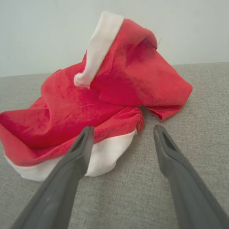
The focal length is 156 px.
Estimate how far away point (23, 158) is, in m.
0.121
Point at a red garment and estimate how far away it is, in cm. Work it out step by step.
Pixel: (78, 108)
Opposite edges: (22, 177), (157, 46)
Size in pixels = √((157 - 22)² + (177 - 46)²) = 188 px
Physical size ≈ 16.7 cm
Distance from the camera = focal length · physical size / size in pixels = 156 · 16.7 / 188 = 13.9 cm
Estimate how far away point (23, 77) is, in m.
0.391
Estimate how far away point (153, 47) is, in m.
0.147
